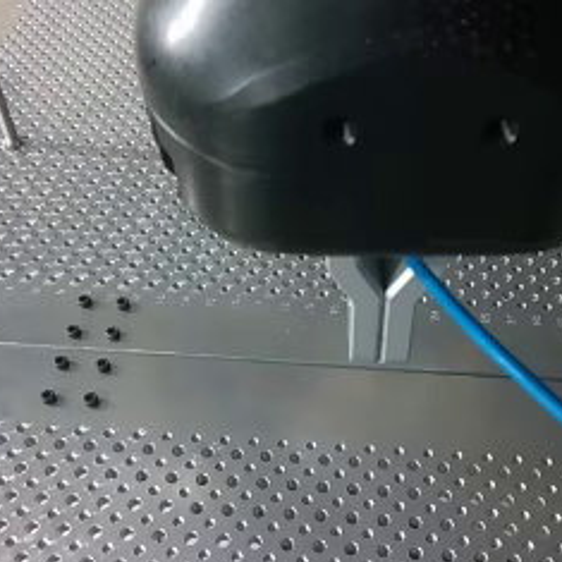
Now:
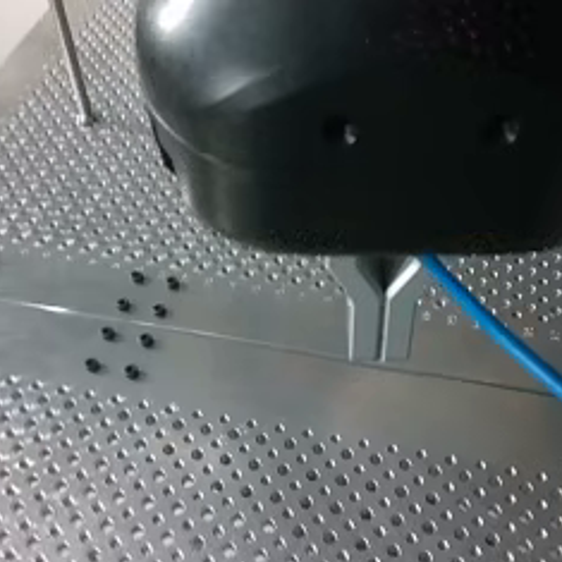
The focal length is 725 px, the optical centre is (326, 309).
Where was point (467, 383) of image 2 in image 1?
[434, 376]
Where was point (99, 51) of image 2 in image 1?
[17, 72]
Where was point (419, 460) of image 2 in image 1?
[398, 457]
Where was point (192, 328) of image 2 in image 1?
[150, 349]
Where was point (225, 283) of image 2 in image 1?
[178, 299]
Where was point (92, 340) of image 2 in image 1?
[45, 372]
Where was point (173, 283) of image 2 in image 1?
[123, 304]
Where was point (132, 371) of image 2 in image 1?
[92, 400]
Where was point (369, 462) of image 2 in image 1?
[348, 466]
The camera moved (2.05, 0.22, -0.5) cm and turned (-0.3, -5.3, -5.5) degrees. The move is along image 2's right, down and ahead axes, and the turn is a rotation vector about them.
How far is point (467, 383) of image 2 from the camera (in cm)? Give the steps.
Match in image 1: (434, 376)
Lens distortion: small
Corrected for the turn = (434, 376) rotated by (0.3, 5.3, 5.5) degrees = (497, 387)
Parallax in x = 497 − 467 = 30 px
Pixels from centre = 497 − 326 = 171 px
Depth = (focal length × move right − pixels from centre × move ahead) / parallax = (725 × 2.05 − 171 × (-0.5)) / 30 = (1486.25 − (-85.5)) / 30 = 1571.75 / 30 = 52.4 cm
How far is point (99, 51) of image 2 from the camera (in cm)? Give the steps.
Match in image 1: (17, 72)
Lens distortion: small
Corrected for the turn = (17, 72) rotated by (0.3, 5.3, 5.5) degrees = (116, 51)
Parallax in x = 116 − 99 = 17 px
Pixels from centre = 116 − 326 = -210 px
Depth = (focal length × move right − pixels from centre × move ahead) / parallax = (725 × 2.05 − (-210) × (-0.5)) / 17 = (1486.25 − 105) / 17 = 1381.25 / 17 = 81.2 cm
